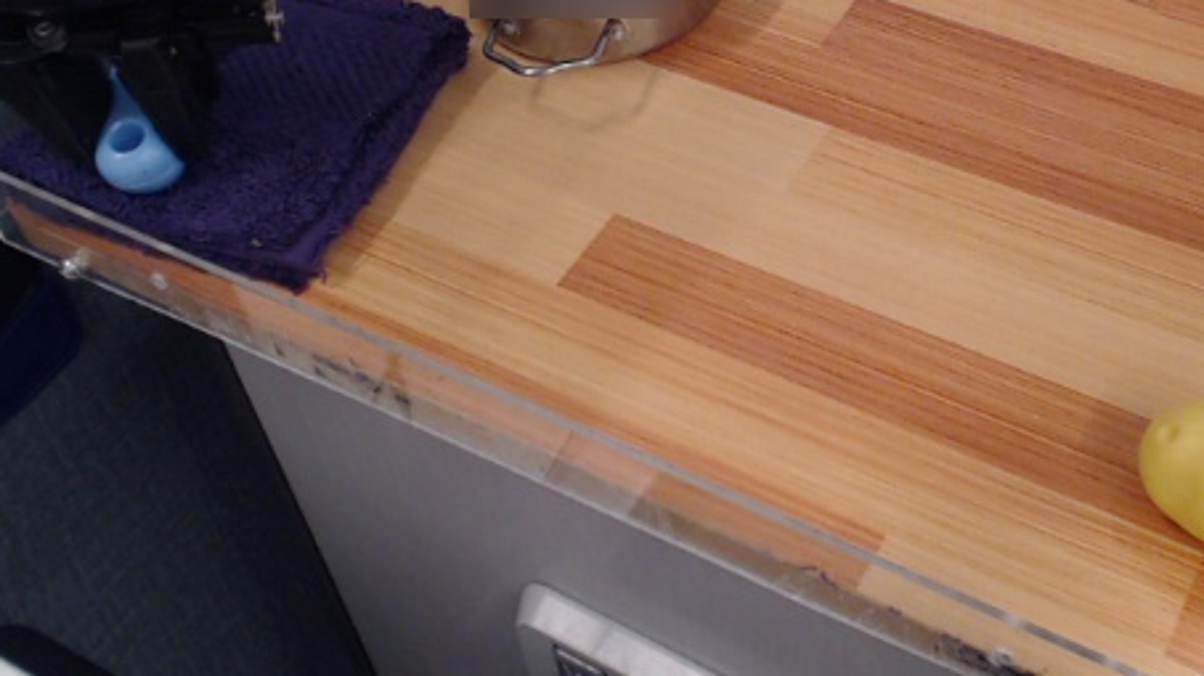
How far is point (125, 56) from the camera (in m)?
0.423
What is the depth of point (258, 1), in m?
0.432
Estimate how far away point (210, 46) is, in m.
0.435
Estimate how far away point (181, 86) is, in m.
0.434
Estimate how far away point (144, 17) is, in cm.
42.4
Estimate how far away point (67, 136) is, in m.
0.448
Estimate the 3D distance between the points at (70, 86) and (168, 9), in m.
0.046
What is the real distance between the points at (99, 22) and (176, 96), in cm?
2.8
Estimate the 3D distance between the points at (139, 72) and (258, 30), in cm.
3.3
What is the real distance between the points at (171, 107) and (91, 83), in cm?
3.8
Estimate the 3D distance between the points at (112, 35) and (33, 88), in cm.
2.6
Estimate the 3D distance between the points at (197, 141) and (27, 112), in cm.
4.4
